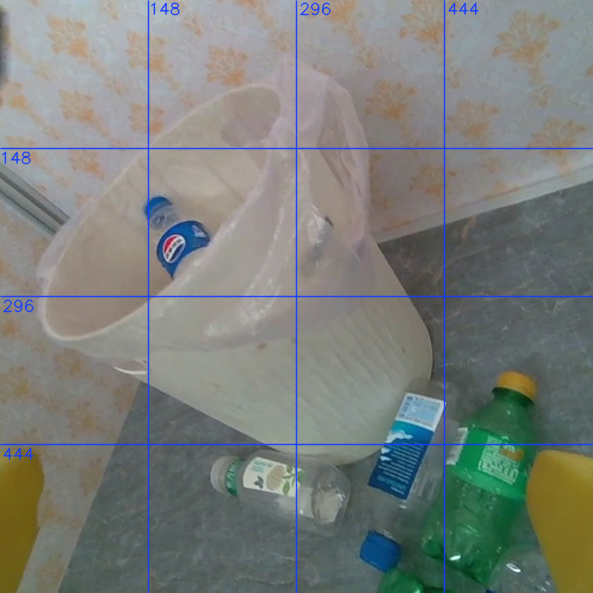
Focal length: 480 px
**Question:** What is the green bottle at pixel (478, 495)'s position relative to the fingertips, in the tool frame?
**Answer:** To bring the fingertips to the green bottle at pixel (478, 495), the gripper must move 141 millimetres right, 215 millimetres down and 183 millimetres forward.

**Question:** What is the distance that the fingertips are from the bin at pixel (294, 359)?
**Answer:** Distance from the fingertips to the bin at pixel (294, 359): 263 millimetres.

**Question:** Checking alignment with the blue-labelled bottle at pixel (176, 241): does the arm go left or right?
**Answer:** Relative to the end effector, the blue-labelled bottle at pixel (176, 241) falls on the left.

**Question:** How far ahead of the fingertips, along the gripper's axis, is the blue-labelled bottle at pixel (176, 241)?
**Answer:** Along the tool axis, the blue-labelled bottle at pixel (176, 241) sits beyond the tool tip by 379 millimetres.

